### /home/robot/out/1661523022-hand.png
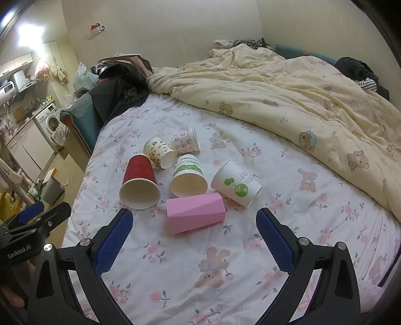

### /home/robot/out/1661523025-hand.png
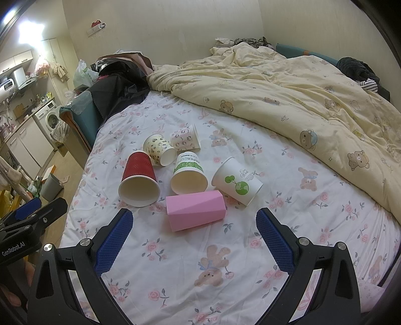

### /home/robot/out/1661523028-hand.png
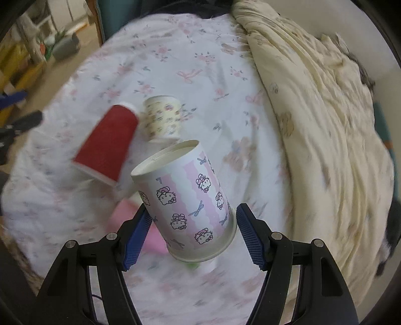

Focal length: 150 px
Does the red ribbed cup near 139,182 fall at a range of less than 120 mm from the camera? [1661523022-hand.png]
No.
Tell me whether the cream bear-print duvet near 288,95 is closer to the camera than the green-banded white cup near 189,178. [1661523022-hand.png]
No.
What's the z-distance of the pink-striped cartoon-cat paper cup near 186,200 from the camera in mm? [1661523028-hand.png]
I'd say 84 mm.
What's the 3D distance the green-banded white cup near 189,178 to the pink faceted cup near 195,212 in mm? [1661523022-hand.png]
Just about 68 mm.
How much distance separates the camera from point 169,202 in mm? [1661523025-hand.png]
The depth is 249 mm.
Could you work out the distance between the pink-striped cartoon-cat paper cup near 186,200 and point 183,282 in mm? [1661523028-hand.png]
~243 mm
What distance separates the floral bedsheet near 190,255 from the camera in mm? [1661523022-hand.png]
Estimated at 236 mm.
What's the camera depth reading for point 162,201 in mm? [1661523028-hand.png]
I'd say 85 mm.
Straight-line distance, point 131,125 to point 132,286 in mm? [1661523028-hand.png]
Roughly 290 mm.
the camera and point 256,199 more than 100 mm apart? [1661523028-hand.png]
Yes.
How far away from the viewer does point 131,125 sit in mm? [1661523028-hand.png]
Depth: 225 mm.
